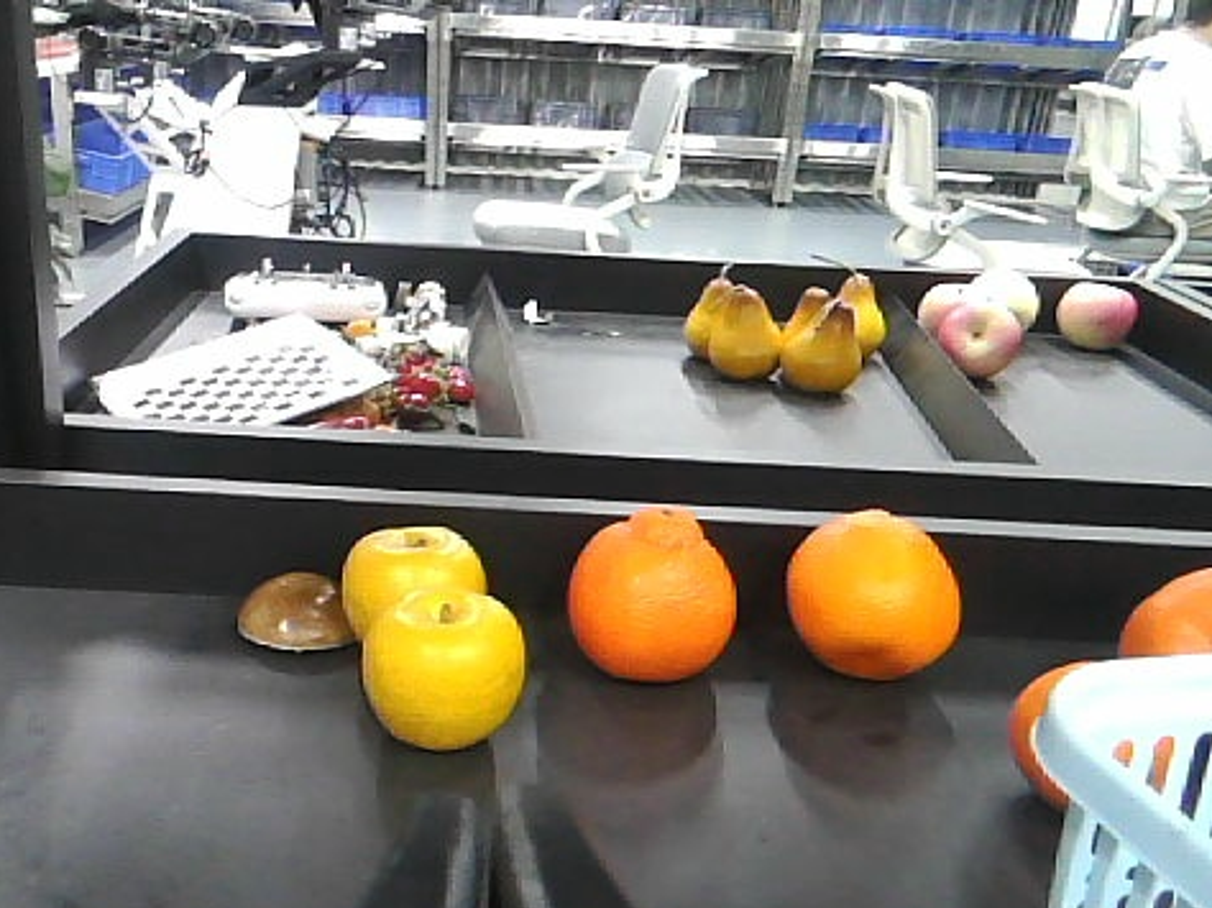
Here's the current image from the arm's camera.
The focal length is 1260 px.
First claim: the apple is not nearer the camera than the yellow fruit @ (446, 658). Second claim: the yellow fruit @ (446, 658) is not nearer the camera than the apple. Which is accurate, the second claim or the first claim? -> the first claim
If a spotlight crossed the photo starting at the right edge, would it light the apple before or after lighting the centre? -> before
Two claims: the yellow fruit @ (446, 658) is to the left of the apple, or the yellow fruit @ (446, 658) is to the right of the apple, from the camera's view. Which direction appears in the false claim: right or left? -> right
